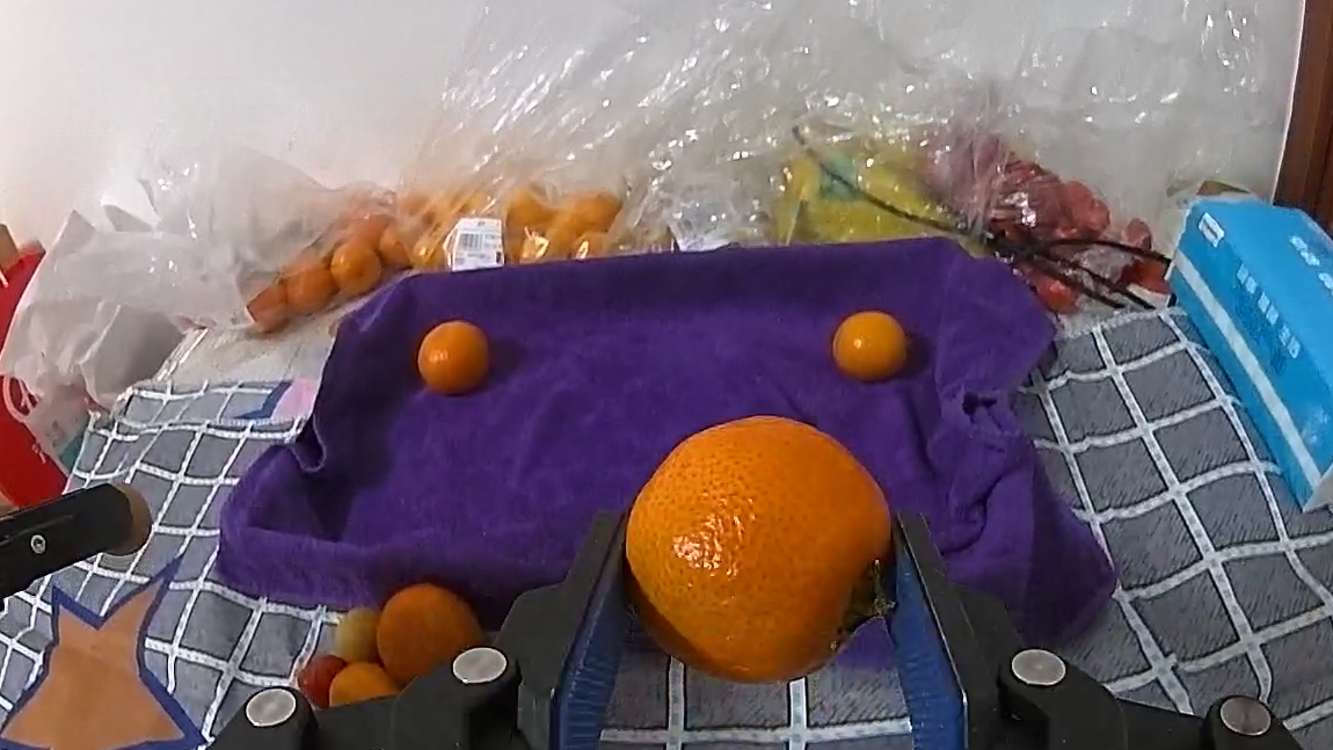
Does the large orange @ <760, 531> measure wider than 0.72 inches across? Write 1 for yes and 0 for no.
=> 1
Which sits in front relative to the camera, the large orange @ <760, 531> or the purple terry towel @ <478, 494>?
=> The large orange.
